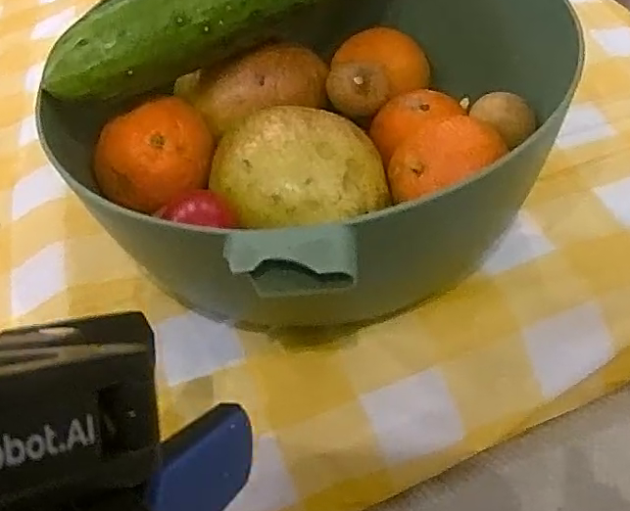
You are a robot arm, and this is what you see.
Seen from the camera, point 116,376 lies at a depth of 10.0 cm.
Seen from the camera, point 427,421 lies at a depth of 24.0 cm.
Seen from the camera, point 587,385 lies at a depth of 24.7 cm.
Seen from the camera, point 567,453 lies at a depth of 24.0 cm.
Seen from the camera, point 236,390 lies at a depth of 25.1 cm.
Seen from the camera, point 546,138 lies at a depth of 20.0 cm.
